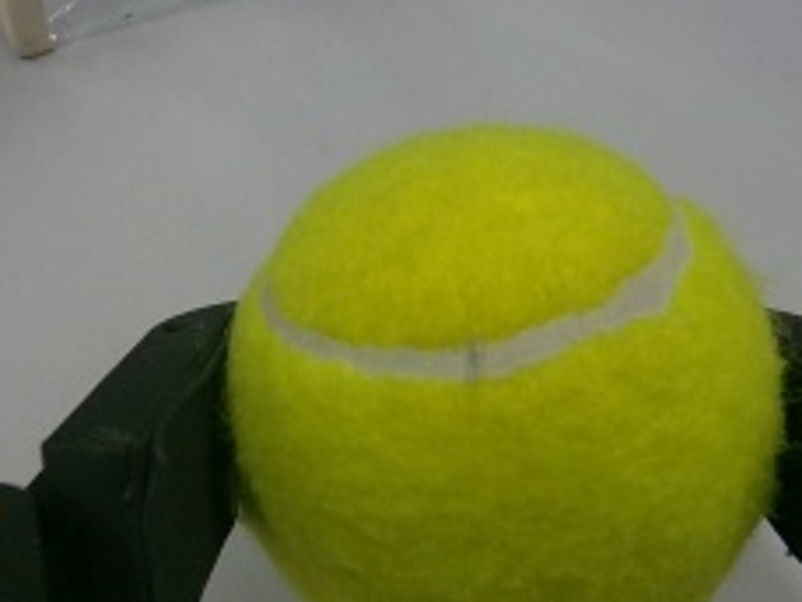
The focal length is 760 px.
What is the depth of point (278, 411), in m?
0.074
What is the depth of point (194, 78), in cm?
22.9
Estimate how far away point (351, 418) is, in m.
0.069
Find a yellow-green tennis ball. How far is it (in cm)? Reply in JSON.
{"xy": [506, 369], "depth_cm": 6.7}
